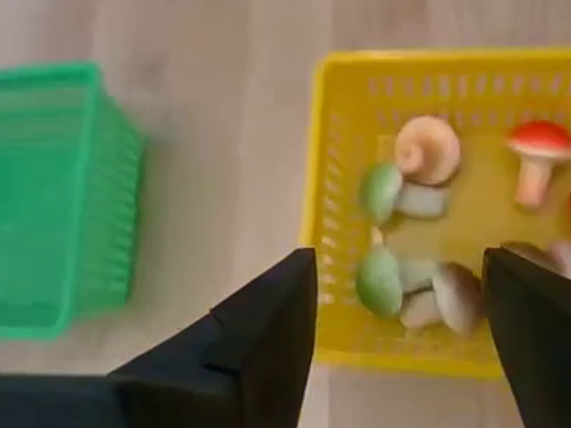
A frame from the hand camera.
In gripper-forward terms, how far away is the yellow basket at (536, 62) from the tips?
Still 8.6 cm.
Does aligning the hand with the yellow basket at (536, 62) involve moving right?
Yes
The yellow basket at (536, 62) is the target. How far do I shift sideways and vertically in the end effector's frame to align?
Move the gripper 5.4 cm right and 3.8 cm up.
